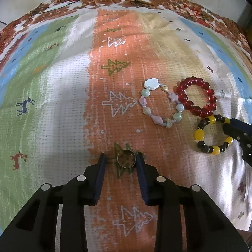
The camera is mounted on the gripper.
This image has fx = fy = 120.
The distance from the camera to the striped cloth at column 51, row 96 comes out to 13.8 centimeters.
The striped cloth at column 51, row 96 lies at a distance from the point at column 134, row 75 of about 12.0 centimeters.
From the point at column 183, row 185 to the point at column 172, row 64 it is 18.0 centimeters.
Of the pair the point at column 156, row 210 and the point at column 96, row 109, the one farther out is the point at column 96, row 109.
